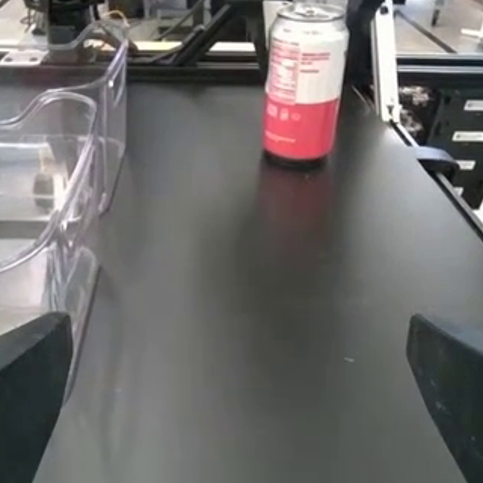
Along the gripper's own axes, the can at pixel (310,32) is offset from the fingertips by 7.5 cm to the right, 8.9 cm up and 32.9 cm forward.
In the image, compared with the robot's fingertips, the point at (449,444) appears lower.
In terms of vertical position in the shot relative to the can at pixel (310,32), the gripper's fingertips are further down.
